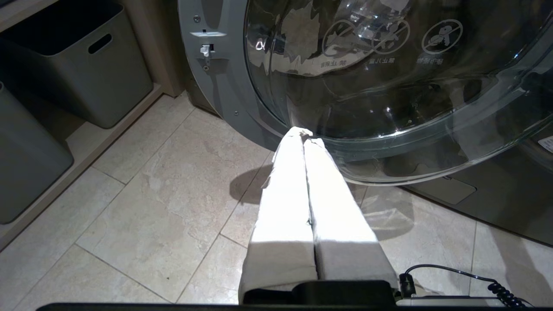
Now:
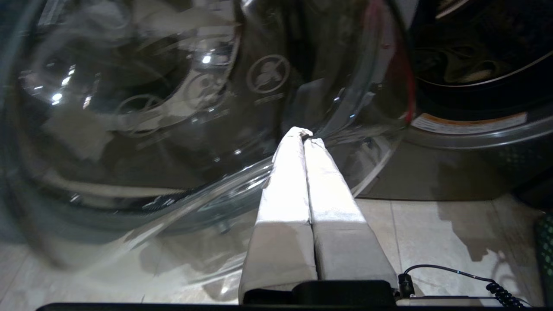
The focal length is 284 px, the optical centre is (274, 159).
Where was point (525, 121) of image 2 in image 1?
out of view
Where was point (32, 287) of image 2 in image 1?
[152, 180]
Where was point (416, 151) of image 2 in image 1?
[531, 172]
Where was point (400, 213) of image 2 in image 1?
[483, 236]
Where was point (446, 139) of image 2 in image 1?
out of view
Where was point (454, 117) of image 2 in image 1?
out of view
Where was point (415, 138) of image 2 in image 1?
[537, 158]
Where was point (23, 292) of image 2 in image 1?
[146, 181]
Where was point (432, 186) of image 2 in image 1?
[531, 219]
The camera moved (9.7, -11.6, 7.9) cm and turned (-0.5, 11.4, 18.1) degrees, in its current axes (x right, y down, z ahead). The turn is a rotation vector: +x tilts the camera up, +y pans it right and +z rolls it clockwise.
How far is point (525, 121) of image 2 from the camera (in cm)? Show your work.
In image 1: out of view, so can't triangulate
Estimated depth: about 57.4 cm
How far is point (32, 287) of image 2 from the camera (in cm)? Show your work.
In image 1: (152, 180)
Lens distortion: small
Without the rotation = (152, 180) rotated by (0.5, -11.4, -18.1) degrees = (93, 230)
Shift in x = 93 - 32 = 61 px
Pixels from centre = 93 - 274 = -181 px
Depth = (focal length * move right - pixels from centre * move ahead) / shift = (284 * 9.7 - (-181) * 7.9) / 61 = (2754.8 - (-1429.9)) / 61 = 4184.7 / 61 = 68.6 cm
